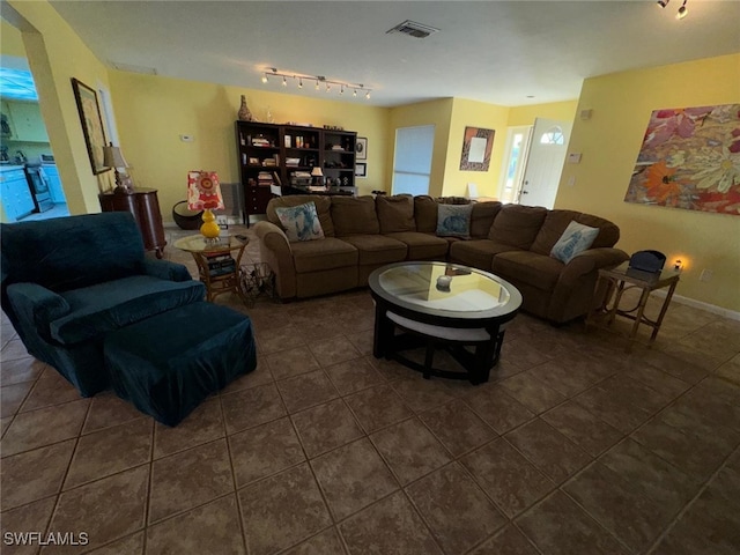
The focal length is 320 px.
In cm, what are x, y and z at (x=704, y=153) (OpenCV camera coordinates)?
(322, -120, 306)

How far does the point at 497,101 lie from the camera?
562cm

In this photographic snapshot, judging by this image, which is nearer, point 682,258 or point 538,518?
point 538,518

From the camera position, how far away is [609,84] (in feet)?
11.9

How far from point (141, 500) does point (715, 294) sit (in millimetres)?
4805

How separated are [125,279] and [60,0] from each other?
2435 millimetres

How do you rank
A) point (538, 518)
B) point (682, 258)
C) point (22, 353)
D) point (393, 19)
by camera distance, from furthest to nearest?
1. point (682, 258)
2. point (393, 19)
3. point (22, 353)
4. point (538, 518)

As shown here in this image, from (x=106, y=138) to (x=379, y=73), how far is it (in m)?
3.79

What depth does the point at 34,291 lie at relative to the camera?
160 cm

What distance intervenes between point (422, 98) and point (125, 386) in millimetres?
6121

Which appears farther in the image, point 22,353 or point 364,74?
point 364,74

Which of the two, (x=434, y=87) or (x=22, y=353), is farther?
(x=434, y=87)

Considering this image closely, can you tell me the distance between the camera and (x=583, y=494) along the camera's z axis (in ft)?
4.35

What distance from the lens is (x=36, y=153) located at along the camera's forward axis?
6906 millimetres

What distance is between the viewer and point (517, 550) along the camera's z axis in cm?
112

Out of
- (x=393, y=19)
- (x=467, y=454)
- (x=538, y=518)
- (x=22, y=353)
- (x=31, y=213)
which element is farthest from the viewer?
(x=31, y=213)

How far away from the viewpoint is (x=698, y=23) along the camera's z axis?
2.36 meters

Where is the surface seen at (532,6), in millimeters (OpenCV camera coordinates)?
(1158, -1933, 2266)

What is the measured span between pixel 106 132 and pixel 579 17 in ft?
18.3

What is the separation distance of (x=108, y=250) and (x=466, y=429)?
7.98ft

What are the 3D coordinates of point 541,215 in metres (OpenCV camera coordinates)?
(1.80, -0.65, 3.33)

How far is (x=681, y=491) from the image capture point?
4.46 ft

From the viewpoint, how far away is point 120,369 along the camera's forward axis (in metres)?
1.54
